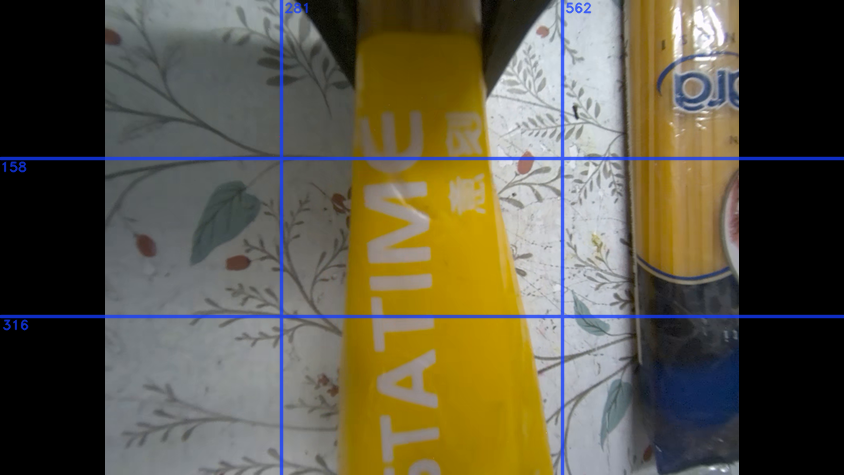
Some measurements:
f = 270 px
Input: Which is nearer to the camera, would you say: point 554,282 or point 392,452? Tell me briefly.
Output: Closer: point 392,452
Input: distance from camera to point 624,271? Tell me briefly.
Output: Maybe 13.5 centimeters.
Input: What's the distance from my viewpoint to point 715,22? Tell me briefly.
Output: It's about 11.8 centimeters away.
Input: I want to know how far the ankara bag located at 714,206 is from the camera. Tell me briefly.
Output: The ankara bag located at 714,206 sits about 11.6 centimeters away.
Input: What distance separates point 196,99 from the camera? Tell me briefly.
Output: Close to 10.2 centimeters.
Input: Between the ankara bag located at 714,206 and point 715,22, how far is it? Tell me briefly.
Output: Around 7.6 centimeters.
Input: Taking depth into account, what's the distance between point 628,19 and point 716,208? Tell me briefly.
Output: roughly 9.4 centimeters
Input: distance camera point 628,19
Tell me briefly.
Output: About 13.2 centimeters.
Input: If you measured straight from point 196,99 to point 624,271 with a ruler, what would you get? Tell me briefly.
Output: Roughly 20.2 centimeters.
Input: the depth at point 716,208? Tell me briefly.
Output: Roughly 11.6 centimeters from the viewpoint.
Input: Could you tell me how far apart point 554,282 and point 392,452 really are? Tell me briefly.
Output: About 9.8 centimeters.
